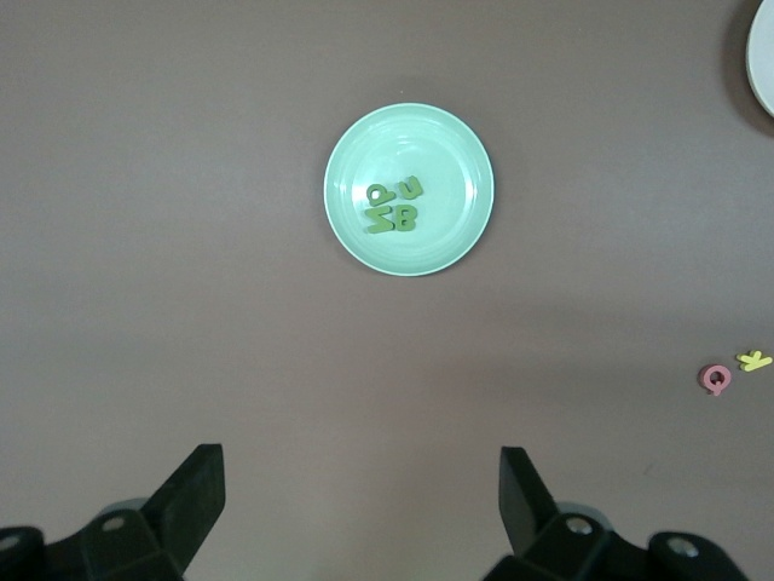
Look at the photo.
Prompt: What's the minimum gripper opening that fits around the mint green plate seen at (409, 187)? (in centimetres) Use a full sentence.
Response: For the mint green plate seen at (409, 187), the width is 19.8 cm.

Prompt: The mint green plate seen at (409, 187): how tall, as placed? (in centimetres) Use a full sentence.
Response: In this pose, the height of the mint green plate seen at (409, 187) is 2.1 cm.

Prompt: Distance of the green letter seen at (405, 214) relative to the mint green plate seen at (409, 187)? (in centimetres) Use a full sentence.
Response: The estimated distance from the green letter seen at (405, 214) to the mint green plate seen at (409, 187) is 3.4 cm.

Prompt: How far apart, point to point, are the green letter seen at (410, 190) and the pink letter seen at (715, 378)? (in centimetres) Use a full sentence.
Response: Between the green letter seen at (410, 190) and the pink letter seen at (715, 378), the distance is 44.7 cm.

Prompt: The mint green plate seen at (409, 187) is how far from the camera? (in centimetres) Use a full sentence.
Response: The mint green plate seen at (409, 187) is at a depth of 56.8 cm.

